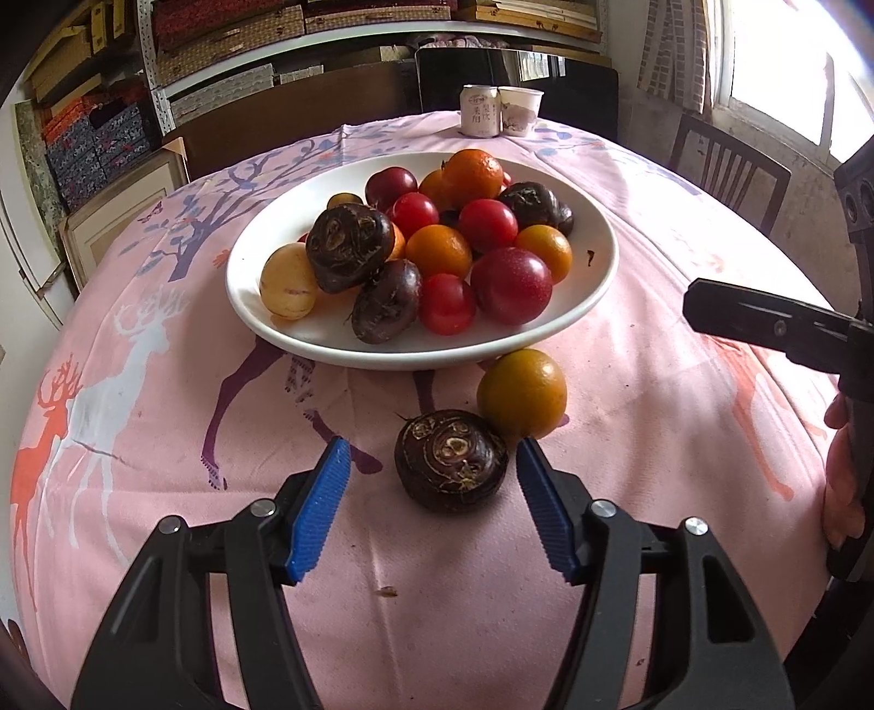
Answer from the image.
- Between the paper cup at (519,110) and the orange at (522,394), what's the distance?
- 516 mm.
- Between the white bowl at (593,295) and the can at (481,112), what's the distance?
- 449 mm.
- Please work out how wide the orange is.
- 35 mm.
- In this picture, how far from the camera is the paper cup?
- 414 mm.
